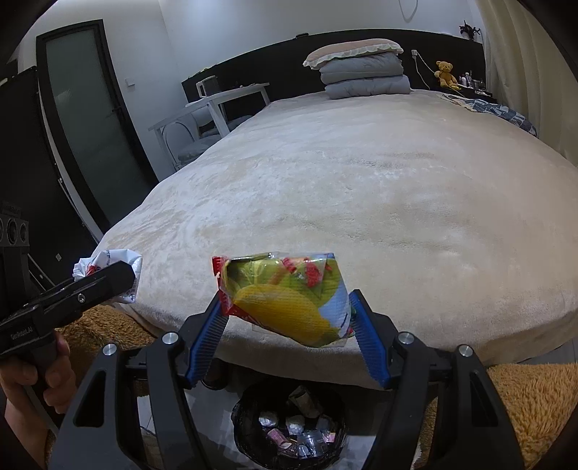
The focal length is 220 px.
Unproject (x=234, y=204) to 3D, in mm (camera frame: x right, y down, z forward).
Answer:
(-87, -60, 363)

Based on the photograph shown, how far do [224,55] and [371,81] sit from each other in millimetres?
1437

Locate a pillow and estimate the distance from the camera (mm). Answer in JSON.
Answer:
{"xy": [365, 69], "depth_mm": 1038}

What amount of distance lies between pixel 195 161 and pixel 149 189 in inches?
49.21

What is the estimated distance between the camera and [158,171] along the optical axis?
1653mm

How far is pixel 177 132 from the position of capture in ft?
4.982

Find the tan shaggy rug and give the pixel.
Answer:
(535, 405)

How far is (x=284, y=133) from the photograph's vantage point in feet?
2.099

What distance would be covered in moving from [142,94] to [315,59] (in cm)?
146.2

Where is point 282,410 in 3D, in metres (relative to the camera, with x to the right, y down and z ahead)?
(-0.009, 0.442, 0.452)

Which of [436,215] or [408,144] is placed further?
[408,144]

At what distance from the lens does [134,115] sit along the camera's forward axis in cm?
130.6

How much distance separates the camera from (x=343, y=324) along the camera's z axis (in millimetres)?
87

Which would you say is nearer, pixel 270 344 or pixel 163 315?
pixel 270 344

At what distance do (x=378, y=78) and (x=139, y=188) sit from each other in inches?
76.69

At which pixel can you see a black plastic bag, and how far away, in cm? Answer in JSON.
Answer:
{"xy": [289, 427], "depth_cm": 40.6}

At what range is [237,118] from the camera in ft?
6.390

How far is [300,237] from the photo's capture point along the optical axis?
10.51 inches

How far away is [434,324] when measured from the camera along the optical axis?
0.154 m

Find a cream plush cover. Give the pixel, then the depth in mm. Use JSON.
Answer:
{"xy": [361, 188], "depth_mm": 301}

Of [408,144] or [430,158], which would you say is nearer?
[430,158]
